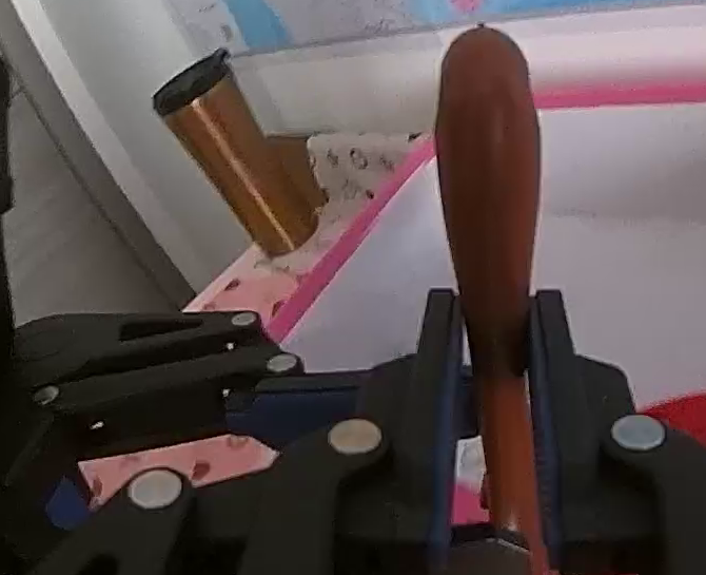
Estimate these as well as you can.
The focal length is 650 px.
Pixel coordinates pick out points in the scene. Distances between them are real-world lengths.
the spot at 687,474 distance from the spot at 565,208: 39.5 centimetres
the spot at 688,266 depth from viewpoint: 34.9 centimetres
farther from lens, the spot at 22,138 or the spot at 592,303: the spot at 22,138
